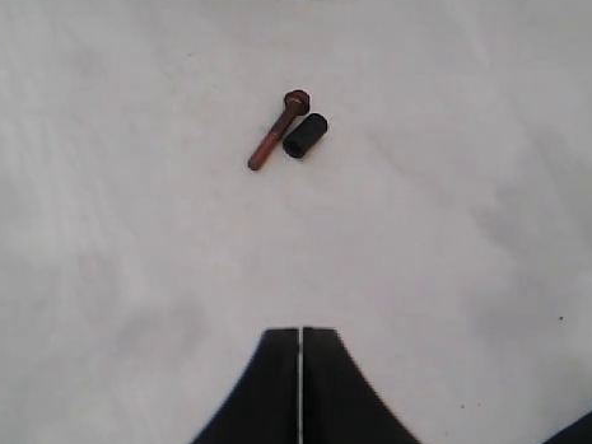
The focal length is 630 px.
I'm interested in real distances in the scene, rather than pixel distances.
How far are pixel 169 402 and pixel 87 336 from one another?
5.4 centimetres

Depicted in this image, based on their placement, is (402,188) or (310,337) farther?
(402,188)

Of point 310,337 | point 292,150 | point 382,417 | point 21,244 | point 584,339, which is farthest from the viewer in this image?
point 584,339

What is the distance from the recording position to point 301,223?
0.413 metres

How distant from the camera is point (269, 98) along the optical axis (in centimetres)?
44.4

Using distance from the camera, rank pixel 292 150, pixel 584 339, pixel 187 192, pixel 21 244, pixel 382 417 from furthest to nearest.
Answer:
pixel 584 339, pixel 292 150, pixel 187 192, pixel 21 244, pixel 382 417

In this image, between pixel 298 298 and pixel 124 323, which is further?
pixel 298 298

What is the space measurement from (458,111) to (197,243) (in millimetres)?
278

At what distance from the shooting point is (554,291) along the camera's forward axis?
19.62 inches

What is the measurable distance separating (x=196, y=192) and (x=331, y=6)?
224mm

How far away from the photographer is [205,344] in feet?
1.147

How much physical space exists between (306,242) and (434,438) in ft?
0.475

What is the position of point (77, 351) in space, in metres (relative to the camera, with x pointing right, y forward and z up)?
(-0.109, 0.317, -0.065)

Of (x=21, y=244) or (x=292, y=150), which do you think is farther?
(x=292, y=150)

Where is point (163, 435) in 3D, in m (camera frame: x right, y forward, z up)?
(-0.067, 0.320, -0.108)

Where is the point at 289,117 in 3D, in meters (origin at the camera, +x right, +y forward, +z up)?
(-0.004, 0.430, 0.072)

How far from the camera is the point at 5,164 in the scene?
0.338m

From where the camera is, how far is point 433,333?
42.6 centimetres

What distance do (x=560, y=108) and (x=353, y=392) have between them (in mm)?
589

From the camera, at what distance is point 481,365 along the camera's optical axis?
434 mm

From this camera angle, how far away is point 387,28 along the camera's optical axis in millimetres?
538

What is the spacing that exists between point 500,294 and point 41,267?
0.320 meters

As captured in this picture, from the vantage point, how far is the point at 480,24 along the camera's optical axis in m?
0.604
